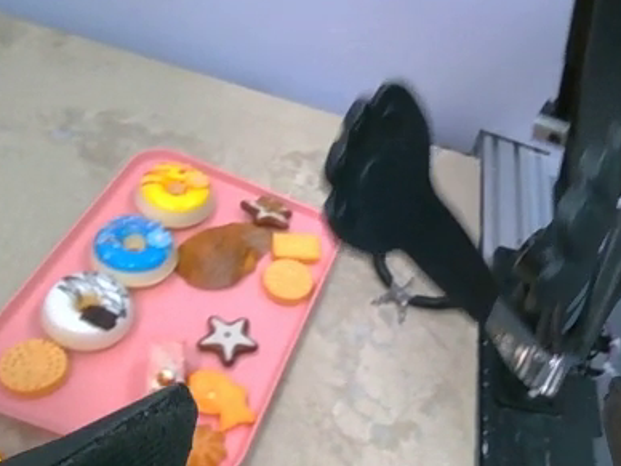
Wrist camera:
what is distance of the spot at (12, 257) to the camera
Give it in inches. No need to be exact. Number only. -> 25
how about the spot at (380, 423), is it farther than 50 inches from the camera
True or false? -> False
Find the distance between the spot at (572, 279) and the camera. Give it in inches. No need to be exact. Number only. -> 8
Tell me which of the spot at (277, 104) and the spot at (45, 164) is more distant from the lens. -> spot at (277, 104)
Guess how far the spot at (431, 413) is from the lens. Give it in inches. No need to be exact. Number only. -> 24
